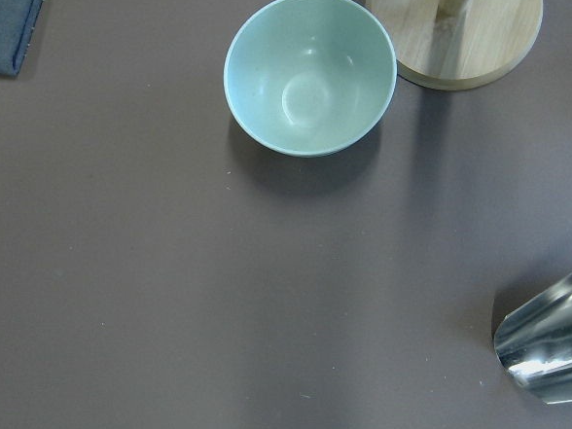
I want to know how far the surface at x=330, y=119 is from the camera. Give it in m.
Estimated at 0.392 m.
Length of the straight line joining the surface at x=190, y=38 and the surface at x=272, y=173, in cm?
Estimated: 15.7 cm.
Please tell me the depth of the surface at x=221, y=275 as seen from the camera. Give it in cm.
The surface at x=221, y=275 sits about 39.4 cm away.
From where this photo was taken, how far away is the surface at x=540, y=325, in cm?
34.3 cm from the camera.
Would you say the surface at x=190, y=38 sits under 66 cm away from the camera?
yes
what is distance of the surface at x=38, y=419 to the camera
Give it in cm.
Roughly 39.6 cm from the viewpoint.
